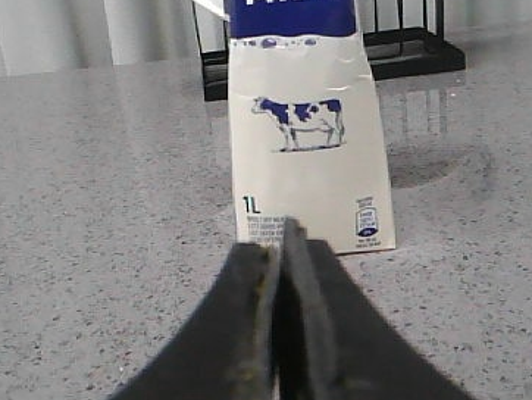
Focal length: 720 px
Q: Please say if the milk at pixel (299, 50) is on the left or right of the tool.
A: right
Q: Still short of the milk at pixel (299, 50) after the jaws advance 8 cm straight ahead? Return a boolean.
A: true
